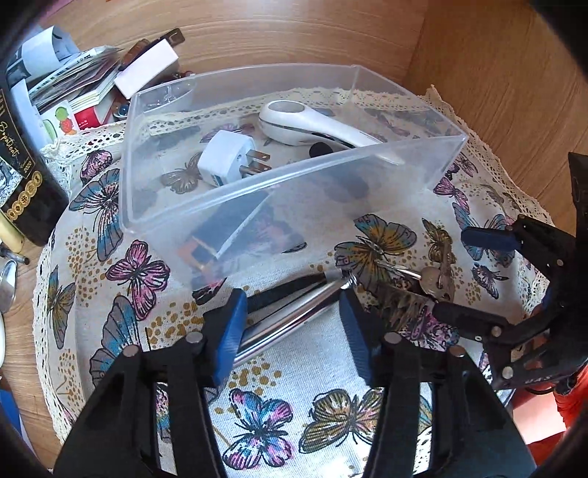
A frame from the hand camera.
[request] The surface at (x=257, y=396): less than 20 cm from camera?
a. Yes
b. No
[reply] a
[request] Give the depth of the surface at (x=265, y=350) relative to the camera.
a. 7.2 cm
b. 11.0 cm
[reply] b
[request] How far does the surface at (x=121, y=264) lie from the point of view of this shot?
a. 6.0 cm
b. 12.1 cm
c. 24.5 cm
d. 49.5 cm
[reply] b
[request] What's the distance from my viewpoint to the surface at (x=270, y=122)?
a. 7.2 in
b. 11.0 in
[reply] a
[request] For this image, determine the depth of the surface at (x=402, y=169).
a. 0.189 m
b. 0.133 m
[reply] b
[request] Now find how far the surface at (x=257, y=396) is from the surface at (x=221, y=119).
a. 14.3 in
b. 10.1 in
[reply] b
